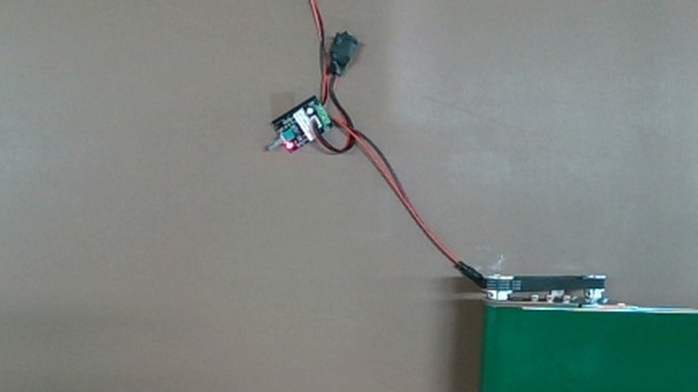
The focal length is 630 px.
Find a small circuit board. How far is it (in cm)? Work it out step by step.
Location: (308, 120)
Edges: (268, 146), (324, 111)
Span in the image = √((324 - 268)² + (146 - 111)²) = 66 px
Actual span ≈ 6.3 cm
Distance from the camera = focal length · actual span / span in the image = 630 · 6.3 / 66 = 60.1 cm
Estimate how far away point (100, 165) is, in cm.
61.0
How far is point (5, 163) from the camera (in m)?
0.611
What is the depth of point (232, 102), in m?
0.604
